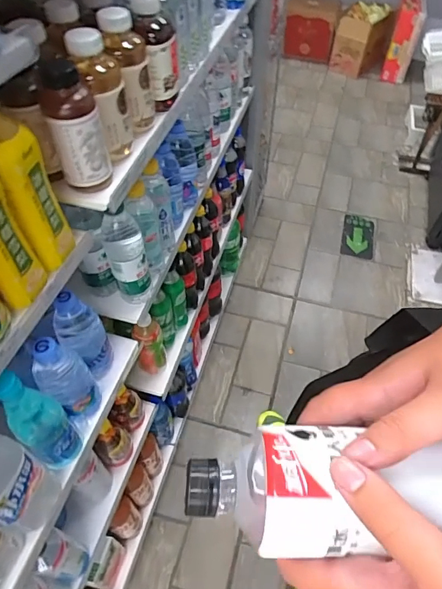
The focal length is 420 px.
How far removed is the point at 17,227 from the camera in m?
0.454

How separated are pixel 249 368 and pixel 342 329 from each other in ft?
1.372

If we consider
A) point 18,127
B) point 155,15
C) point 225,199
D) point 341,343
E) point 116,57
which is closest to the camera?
point 18,127

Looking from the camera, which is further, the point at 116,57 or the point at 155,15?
the point at 155,15

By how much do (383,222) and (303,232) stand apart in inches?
17.16

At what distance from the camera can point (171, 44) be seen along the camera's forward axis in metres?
0.615

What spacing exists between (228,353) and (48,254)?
1.121 meters

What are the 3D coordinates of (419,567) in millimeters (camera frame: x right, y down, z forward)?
(84, 116, 176)

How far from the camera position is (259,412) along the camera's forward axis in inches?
56.55

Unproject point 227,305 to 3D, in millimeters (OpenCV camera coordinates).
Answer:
(27, 46, 1707)

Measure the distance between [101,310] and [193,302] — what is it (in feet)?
1.214

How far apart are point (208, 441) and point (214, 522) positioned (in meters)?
0.235

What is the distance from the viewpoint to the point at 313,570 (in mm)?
222

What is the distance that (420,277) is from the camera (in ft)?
5.963

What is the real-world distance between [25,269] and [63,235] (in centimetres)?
6.6

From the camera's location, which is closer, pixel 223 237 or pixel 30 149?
pixel 30 149

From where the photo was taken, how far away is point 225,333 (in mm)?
1615

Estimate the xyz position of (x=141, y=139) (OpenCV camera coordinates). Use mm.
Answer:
(-121, -235, 630)

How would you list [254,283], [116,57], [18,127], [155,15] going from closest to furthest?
[18,127] → [116,57] → [155,15] → [254,283]

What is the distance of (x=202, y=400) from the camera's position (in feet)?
4.766

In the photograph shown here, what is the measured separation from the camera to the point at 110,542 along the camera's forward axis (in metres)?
0.986

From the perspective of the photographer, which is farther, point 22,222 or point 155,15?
point 155,15

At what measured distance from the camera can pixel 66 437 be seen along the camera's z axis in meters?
0.622
